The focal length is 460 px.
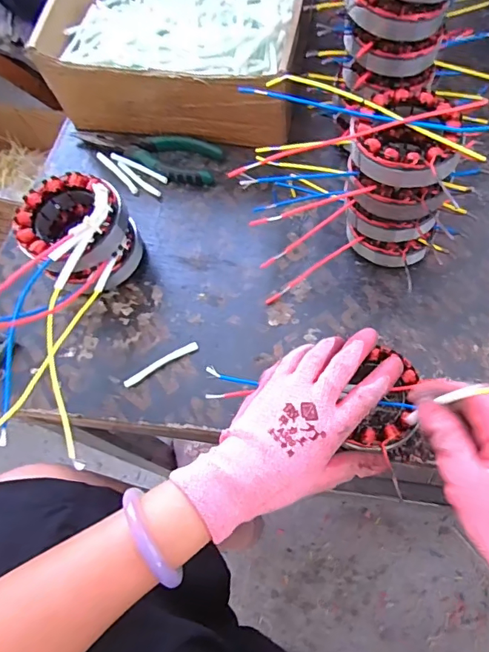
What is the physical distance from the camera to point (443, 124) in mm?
337

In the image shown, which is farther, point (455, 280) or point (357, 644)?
point (357, 644)

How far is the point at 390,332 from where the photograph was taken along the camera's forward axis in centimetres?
40.5

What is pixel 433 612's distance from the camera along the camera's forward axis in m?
0.73

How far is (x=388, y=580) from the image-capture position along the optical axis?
0.77 metres

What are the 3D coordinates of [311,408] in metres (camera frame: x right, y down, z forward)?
(0.052, 0.061, 0.328)

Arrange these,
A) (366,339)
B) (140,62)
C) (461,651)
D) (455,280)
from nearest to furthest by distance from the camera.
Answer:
(366,339), (455,280), (140,62), (461,651)

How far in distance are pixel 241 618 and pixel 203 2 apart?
90.1 cm

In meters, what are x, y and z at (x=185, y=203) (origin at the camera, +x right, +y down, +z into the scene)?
(-0.050, -0.123, 0.500)

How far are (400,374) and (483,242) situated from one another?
193 mm

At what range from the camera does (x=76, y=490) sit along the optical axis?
0.39 metres

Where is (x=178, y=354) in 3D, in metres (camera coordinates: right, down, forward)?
(-0.050, 0.027, 0.423)

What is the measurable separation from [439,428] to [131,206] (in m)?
0.37

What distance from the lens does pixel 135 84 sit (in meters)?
0.50

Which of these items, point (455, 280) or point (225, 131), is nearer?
point (455, 280)

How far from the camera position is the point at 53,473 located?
405 millimetres

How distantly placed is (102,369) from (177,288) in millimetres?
97

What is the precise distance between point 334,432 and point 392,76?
0.33 m

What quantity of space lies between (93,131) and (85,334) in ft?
0.77

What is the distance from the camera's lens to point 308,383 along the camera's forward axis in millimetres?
339

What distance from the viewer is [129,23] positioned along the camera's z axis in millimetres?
513

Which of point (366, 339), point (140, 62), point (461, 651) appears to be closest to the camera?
point (366, 339)

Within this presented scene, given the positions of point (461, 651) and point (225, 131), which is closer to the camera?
point (225, 131)
